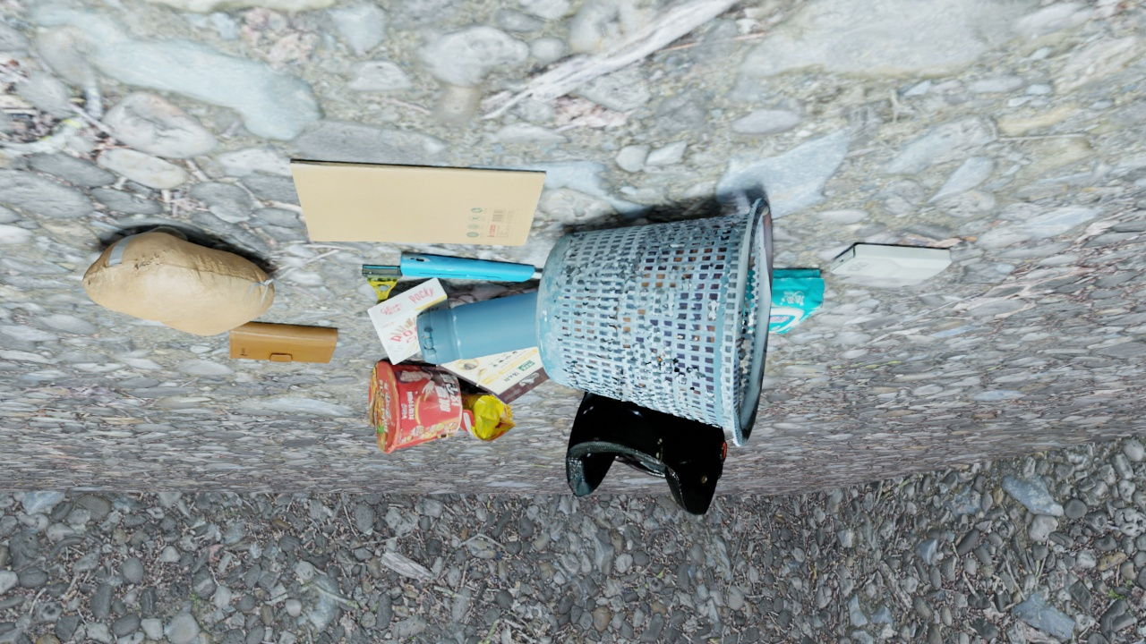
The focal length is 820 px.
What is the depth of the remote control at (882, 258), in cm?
89.9
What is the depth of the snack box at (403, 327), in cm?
97.4
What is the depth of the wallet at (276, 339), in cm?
108.2
